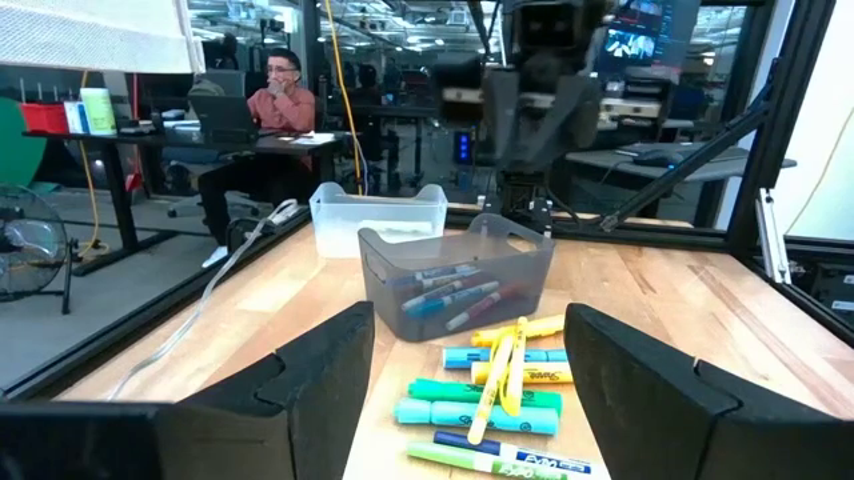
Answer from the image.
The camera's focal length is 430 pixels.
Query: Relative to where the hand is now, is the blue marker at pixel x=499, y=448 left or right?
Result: The blue marker at pixel x=499, y=448 is positioned to the gripper's right.
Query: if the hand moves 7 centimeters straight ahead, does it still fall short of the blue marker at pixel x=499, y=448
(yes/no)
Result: yes
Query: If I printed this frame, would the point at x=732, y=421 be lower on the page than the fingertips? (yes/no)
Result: Yes.
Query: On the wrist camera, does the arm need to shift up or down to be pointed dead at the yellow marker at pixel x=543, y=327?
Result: For pointing at the yellow marker at pixel x=543, y=327, the required shift in the wrist image is down.
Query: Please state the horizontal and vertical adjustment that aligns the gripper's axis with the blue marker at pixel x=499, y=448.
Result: The sideways and vertical offset from the gripper's axis to the blue marker at pixel x=499, y=448 is 3.6 centimeters right and 17.6 centimeters down.
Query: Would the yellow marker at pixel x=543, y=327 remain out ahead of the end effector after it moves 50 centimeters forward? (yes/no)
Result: no
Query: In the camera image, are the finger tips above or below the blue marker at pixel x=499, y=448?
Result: In the camera image, the finger tips are above the blue marker at pixel x=499, y=448.
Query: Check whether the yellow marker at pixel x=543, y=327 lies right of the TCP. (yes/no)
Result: yes
